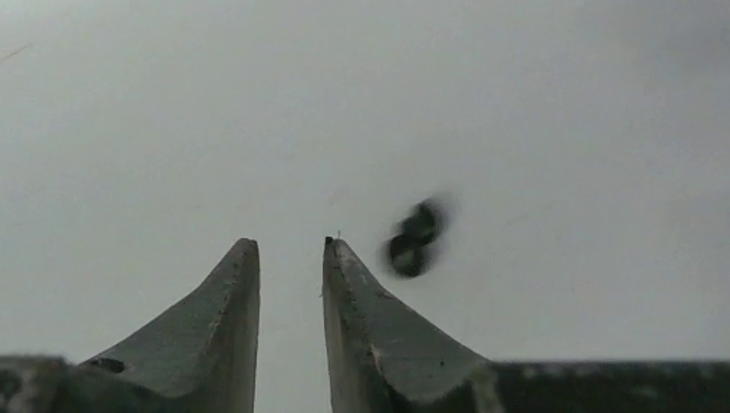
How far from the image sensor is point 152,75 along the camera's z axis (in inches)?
14.60

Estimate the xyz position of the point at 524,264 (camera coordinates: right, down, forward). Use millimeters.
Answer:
(93, 34, 380)

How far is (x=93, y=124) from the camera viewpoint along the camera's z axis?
36.5cm

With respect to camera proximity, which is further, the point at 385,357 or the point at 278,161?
the point at 278,161

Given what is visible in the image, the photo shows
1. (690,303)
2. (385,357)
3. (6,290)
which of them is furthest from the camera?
(690,303)

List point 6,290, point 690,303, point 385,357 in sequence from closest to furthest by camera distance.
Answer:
1. point 385,357
2. point 6,290
3. point 690,303

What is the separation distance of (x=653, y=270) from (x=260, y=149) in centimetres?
24.4

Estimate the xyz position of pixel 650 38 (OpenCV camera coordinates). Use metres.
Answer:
(0.176, -0.106, 0.402)

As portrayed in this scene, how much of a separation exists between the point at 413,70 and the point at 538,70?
7.7 cm

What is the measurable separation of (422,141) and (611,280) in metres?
0.138

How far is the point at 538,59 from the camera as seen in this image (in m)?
0.394

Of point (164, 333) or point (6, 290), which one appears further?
point (6, 290)

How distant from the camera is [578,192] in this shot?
1.271ft

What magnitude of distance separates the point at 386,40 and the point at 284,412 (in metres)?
0.232

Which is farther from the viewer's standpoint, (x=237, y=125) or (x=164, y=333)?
(x=237, y=125)

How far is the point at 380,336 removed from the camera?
8.8 cm

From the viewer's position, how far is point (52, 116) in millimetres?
363

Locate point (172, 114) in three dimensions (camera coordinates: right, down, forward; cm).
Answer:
(-12.0, -5.7, 37.0)

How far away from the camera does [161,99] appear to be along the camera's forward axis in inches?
14.56

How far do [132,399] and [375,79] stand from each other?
1.167ft

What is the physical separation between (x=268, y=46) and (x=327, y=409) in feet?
0.727

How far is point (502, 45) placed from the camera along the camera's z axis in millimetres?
393

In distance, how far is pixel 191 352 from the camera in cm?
7.9
